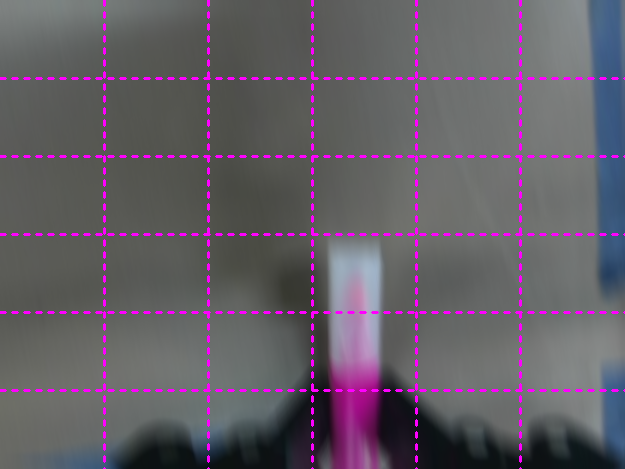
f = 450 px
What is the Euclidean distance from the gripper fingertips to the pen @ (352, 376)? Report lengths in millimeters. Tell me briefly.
Around 29 millimeters, I'd say.

